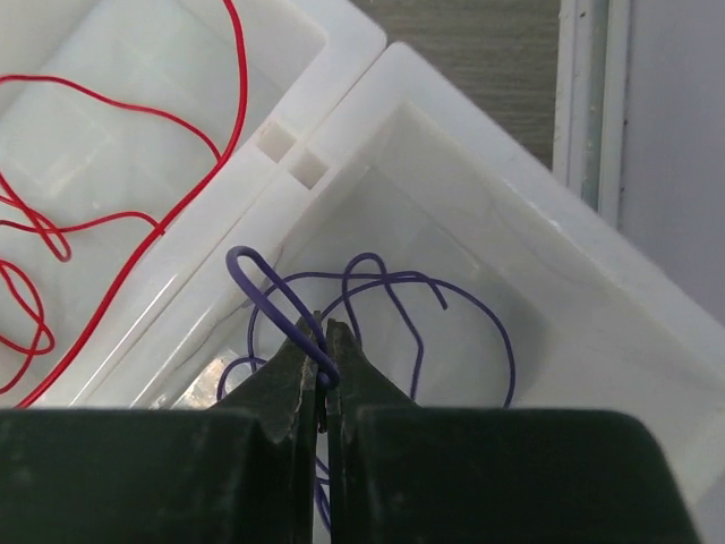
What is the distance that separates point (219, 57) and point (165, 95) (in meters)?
0.025

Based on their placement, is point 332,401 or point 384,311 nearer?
point 332,401

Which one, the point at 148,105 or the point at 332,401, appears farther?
the point at 148,105

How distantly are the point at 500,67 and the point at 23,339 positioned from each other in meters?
0.212

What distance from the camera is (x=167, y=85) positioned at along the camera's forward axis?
181 mm

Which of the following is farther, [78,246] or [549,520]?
[78,246]

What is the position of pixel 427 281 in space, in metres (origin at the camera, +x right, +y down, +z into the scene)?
(0.024, 0.004, 0.188)

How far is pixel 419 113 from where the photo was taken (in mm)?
110

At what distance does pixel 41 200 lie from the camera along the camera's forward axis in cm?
17.9

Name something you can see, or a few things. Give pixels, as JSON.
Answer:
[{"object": "purple cable", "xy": [370, 279]}, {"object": "red cable", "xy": [19, 228]}]

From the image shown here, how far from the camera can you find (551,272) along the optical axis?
130 millimetres

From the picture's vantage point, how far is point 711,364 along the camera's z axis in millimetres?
115

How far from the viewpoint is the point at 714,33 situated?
18.9cm

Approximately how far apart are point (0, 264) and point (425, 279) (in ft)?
0.535

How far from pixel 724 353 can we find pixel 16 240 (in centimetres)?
22.6

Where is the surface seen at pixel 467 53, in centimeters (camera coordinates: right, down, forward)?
(4.0, -8.4, 19.1)

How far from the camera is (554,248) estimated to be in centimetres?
11.7

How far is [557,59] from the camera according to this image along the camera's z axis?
0.194 metres
